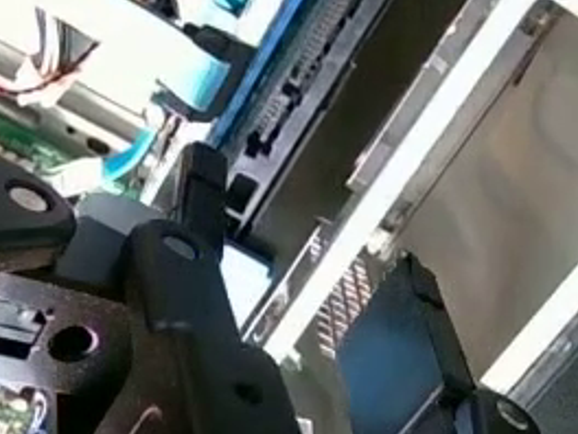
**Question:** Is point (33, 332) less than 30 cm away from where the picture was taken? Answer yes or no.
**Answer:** yes

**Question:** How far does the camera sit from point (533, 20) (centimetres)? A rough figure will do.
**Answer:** 32 cm

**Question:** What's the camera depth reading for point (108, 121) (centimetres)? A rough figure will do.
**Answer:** 32 cm

